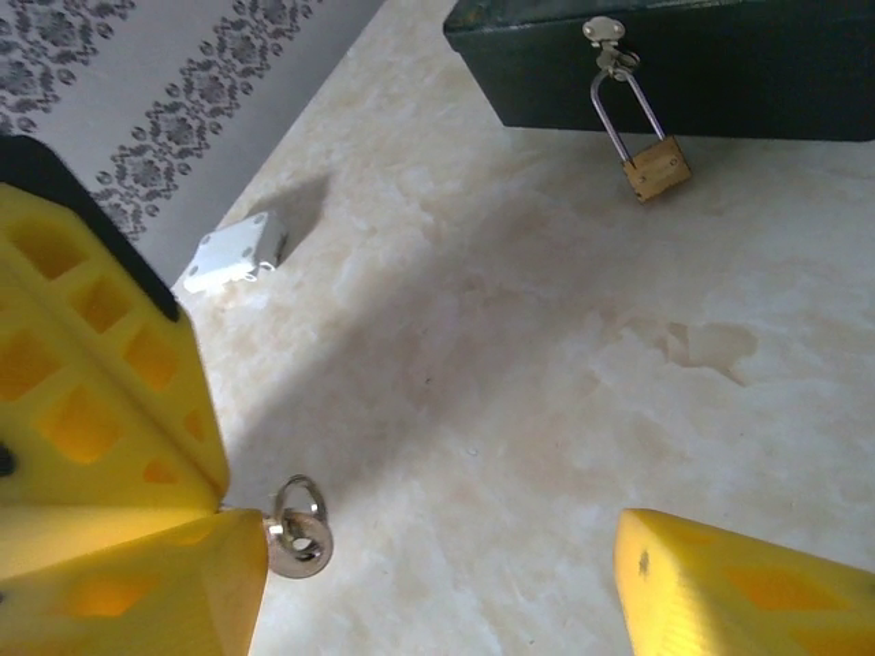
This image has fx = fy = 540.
Q: Quick check: is the dark box located at (760, 69) to the left of the end effector?
[a] Yes [b] No
A: [b] No
Q: Moving left or right — which one takes the gripper away from the padlock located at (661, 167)?
[a] left [b] right
A: [a] left
